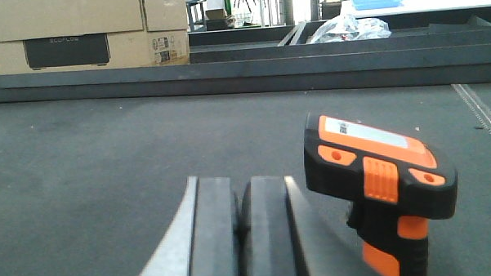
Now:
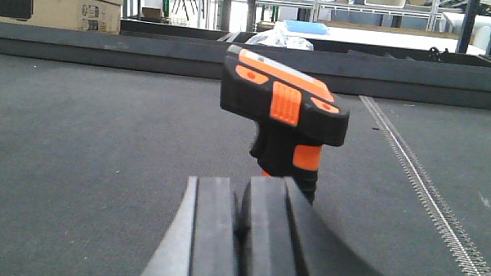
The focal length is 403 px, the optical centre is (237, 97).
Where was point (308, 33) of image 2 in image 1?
[379, 9]
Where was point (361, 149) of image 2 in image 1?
[466, 159]
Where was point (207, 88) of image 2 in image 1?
[282, 104]
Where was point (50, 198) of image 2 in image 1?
hidden
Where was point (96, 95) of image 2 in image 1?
[179, 132]
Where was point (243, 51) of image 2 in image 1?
[322, 121]
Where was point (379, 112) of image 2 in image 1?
[479, 104]
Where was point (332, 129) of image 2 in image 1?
[440, 203]
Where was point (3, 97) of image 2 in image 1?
[99, 148]
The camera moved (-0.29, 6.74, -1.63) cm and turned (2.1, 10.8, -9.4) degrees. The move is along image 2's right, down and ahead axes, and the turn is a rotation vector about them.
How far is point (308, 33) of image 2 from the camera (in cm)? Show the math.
Match in image 1: (379, 9)
Lens distortion: small
Corrected for the turn = (379, 9) rotated by (-2.1, -10.8, 9.4) degrees = (308, 45)
Parallax in y = 45 − 33 = 12 px
Pixels from centre = 45 − 97 = -52 px
Depth = (focal length × move down − pixels from centre × move ahead) ÷ parallax = (403 × 6.74 − (-52) × (-1.63)) ÷ 12 = (2716.22 − 84.76) ÷ 12 = 2631.46 ÷ 12 = 219.3 cm
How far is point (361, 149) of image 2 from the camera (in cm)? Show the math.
Match in image 1: (466, 159)
Lens distortion: small
Corrected for the turn = (466, 159) rotated by (-2.1, -10.8, 9.4) degrees = (363, 197)
Parallax in y = 197 − 149 = 48 px
Pixels from centre = 197 − 97 = 100 px
Depth = (focal length × move down − pixels from centre × move ahead) ÷ parallax = (403 × 6.74 − 100 × (-1.63)) ÷ 48 = (2716.22 − (-163)) ÷ 48 = 2879.22 ÷ 48 = 60.0 cm
